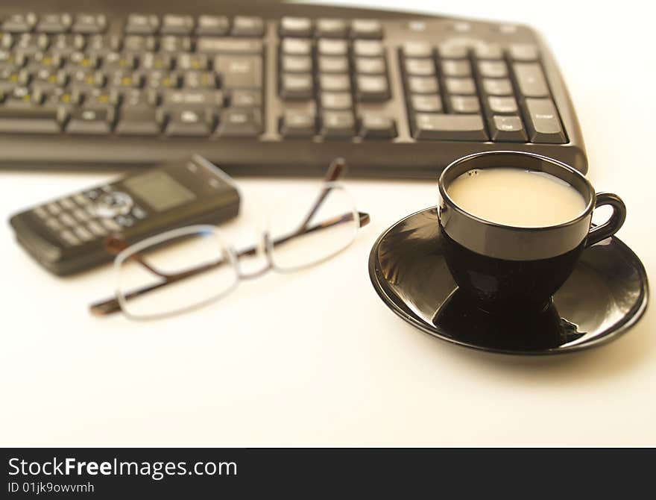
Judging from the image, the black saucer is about 11.9 centimetres long.
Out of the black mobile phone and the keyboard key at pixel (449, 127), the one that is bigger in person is the black mobile phone.
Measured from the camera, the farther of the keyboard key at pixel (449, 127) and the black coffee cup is the keyboard key.
